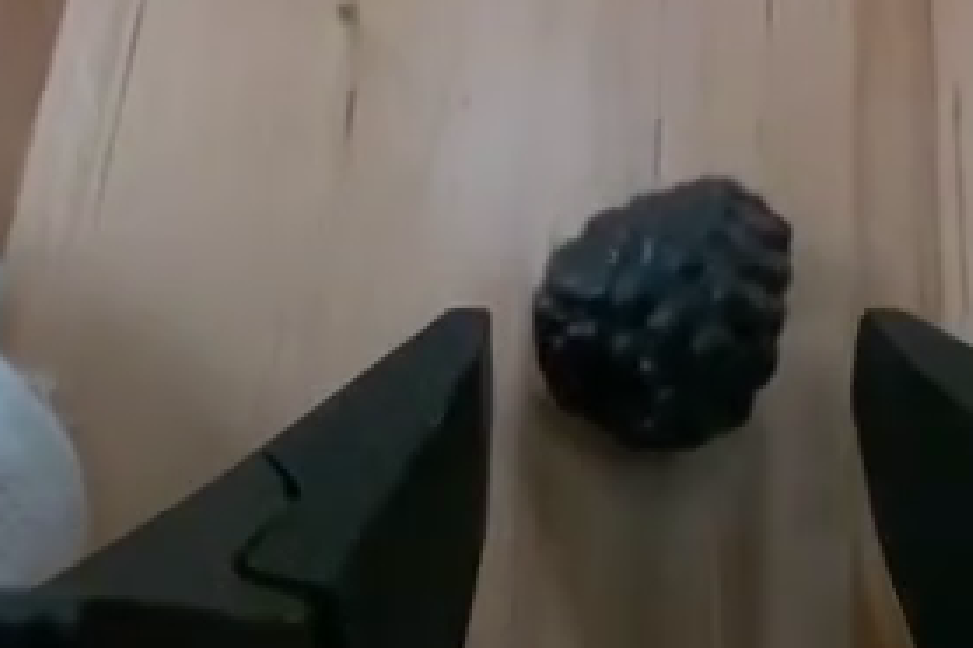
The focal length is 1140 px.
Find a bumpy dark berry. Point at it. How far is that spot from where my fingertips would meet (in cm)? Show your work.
Where the fingertips would meet: pixel (696, 370), depth: about 11.0 cm
Bumpy dark berry: pixel (666, 313), depth: about 10.4 cm
Forward = object depth - fingertip depth = 10.4 - 11.0 = -0.6 cm
Right of the fingertips: about -0.3 cm
Down from the fingertips: about -0.6 cm
Total distance = sqrt(forward^2 + right^2 + down^2) = sqrt((-0.6)^2 + (-0.3)^2 + (-0.6)^2) = 0.9 cm
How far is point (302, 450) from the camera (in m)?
0.074
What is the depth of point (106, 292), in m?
0.116
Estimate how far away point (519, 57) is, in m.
0.129
